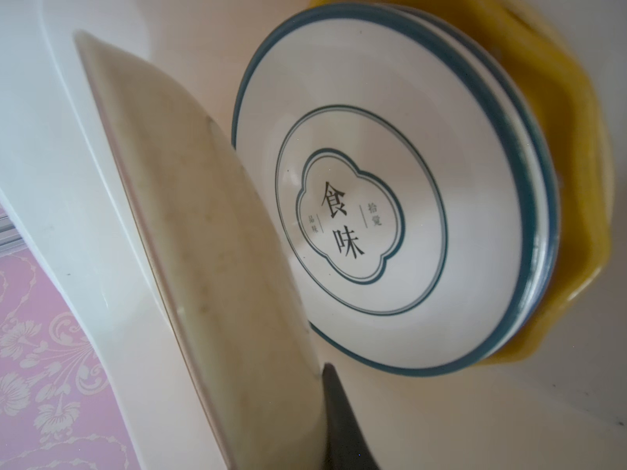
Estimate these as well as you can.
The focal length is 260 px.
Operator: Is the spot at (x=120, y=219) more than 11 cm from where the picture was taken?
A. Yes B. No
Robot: A.
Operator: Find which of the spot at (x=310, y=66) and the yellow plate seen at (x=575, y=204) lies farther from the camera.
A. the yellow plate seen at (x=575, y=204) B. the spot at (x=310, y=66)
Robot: B.
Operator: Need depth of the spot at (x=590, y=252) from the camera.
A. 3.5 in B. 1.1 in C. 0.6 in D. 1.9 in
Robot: A.
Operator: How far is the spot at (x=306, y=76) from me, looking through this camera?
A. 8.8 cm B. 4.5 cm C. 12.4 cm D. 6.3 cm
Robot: C.
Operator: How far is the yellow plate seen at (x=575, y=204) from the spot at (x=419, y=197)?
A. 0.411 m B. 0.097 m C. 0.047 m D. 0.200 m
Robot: C.
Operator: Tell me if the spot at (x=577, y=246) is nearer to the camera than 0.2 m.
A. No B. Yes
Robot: B.
